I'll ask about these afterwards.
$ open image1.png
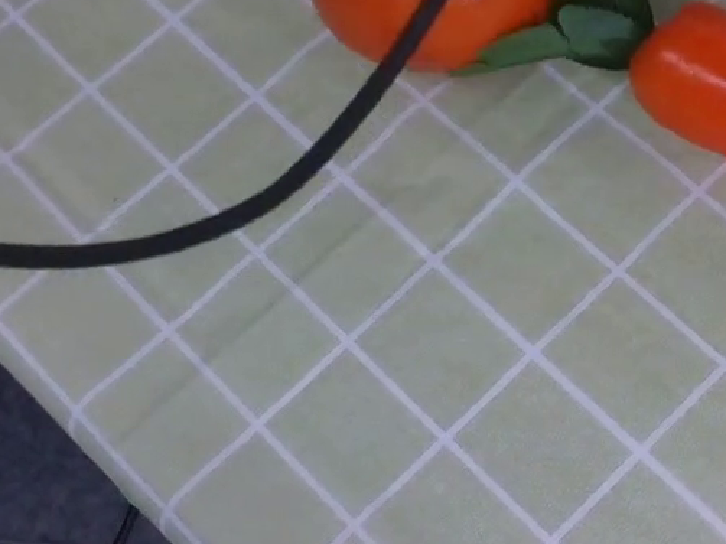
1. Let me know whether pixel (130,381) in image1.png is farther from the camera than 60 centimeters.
Nope.
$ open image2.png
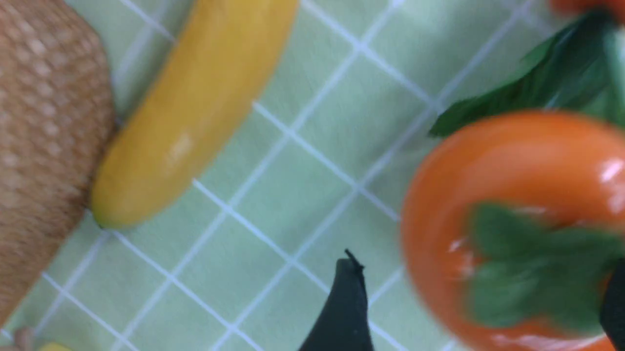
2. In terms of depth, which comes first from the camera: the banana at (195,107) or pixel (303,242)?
The banana at (195,107).
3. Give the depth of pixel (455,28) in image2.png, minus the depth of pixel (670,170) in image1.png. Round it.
-26 centimeters.
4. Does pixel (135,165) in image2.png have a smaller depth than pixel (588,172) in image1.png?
Yep.
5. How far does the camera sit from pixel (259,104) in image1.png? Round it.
Approx. 48 centimeters.
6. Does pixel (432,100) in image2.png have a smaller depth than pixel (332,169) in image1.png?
Yep.
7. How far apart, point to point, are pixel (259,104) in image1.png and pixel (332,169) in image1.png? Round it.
Approx. 4 centimeters.
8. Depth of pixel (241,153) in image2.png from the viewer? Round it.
Approx. 19 centimeters.
